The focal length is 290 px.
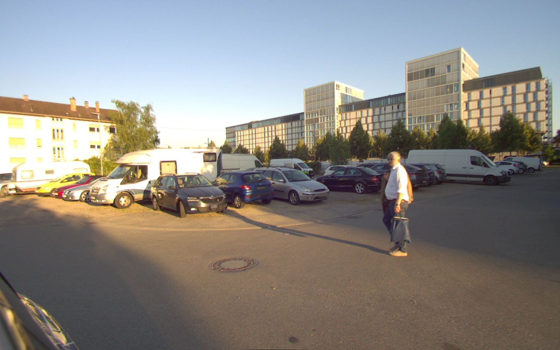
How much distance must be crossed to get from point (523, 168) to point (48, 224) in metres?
44.7

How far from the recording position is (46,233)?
7.55 metres

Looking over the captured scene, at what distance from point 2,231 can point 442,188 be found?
65.1ft

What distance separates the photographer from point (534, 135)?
67.3 meters

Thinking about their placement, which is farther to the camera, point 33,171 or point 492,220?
point 33,171

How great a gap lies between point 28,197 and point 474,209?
27.1m

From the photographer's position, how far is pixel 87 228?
27.3ft

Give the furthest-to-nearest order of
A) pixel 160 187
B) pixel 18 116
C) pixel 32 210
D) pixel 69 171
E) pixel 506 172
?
pixel 18 116
pixel 69 171
pixel 506 172
pixel 32 210
pixel 160 187

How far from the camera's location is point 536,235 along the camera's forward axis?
5996mm

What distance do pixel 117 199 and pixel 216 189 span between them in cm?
511

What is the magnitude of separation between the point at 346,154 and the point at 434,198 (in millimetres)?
32652

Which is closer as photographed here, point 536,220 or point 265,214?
point 536,220

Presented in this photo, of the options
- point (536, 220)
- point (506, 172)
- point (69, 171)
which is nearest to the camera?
point (536, 220)

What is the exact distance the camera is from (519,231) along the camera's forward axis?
6371 mm

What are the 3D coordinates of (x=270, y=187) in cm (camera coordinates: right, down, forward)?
(-20, 53, 1199)

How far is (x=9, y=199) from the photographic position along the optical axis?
19480mm

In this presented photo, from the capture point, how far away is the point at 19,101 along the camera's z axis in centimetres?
4523

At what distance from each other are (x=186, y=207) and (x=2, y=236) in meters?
4.58

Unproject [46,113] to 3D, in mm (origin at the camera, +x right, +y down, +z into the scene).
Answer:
(-35129, -9051, 44574)

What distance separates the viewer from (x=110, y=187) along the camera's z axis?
488 inches

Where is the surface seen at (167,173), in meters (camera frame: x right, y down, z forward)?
(-4.30, -0.03, 11.54)

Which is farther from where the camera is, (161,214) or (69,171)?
(69,171)

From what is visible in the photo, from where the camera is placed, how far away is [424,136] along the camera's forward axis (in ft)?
242
